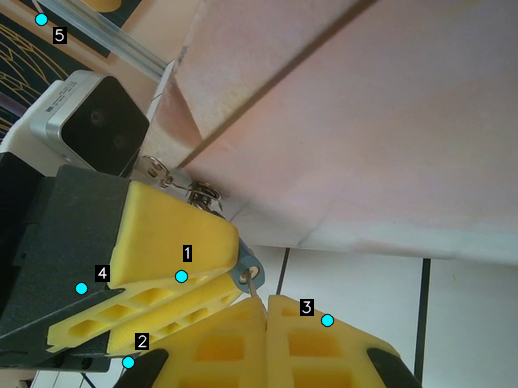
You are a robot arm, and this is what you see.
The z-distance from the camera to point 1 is nine centimetres.
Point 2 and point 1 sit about thirty-one centimetres from each other.
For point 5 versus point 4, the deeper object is point 5.
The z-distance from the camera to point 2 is thirty-four centimetres.
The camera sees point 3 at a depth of seven centimetres.
